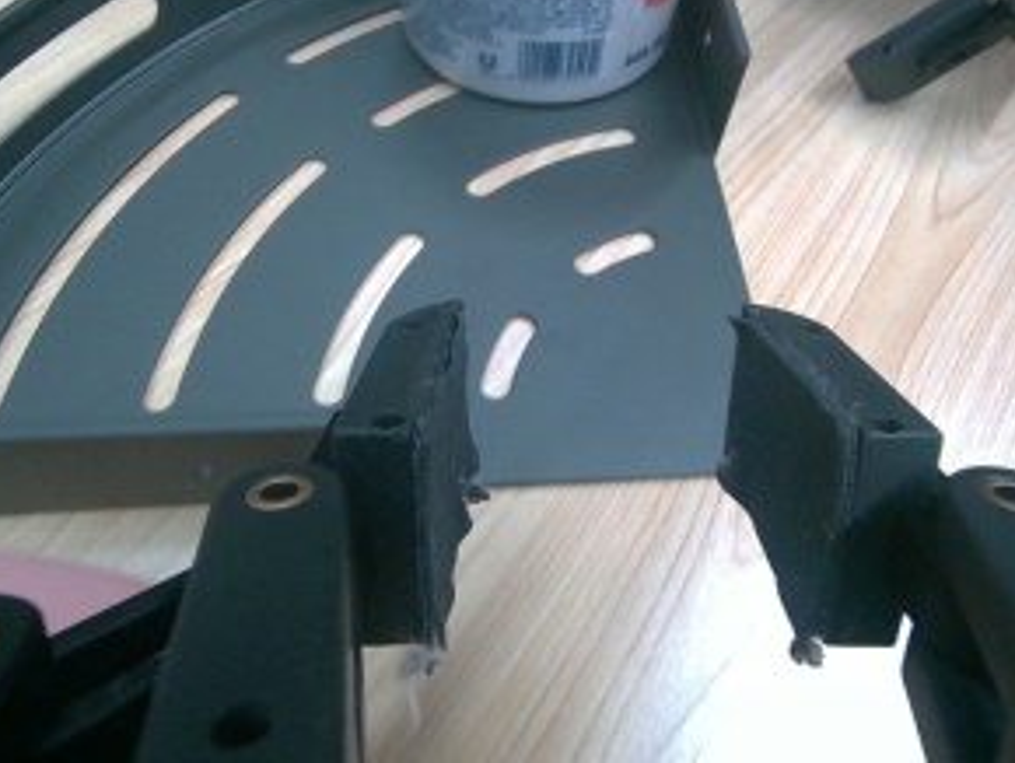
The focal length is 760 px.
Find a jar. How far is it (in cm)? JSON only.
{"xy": [544, 12], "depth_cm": 20.8}
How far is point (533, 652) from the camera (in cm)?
16.1
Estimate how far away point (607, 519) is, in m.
0.176
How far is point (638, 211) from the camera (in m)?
0.220
